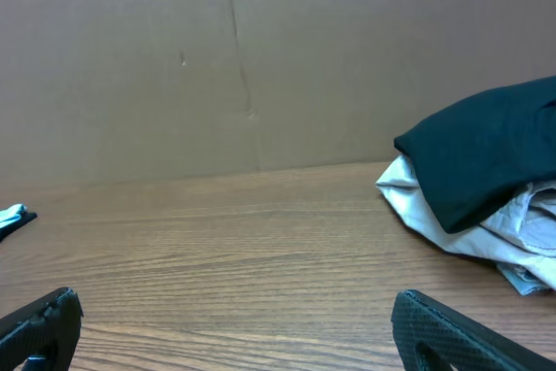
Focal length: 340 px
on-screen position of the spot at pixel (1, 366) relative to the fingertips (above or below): below
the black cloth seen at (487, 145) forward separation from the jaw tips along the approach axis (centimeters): 21.4
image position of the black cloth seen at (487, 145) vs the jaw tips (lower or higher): higher
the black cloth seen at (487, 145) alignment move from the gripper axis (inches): right by 8.8 / down by 0.8
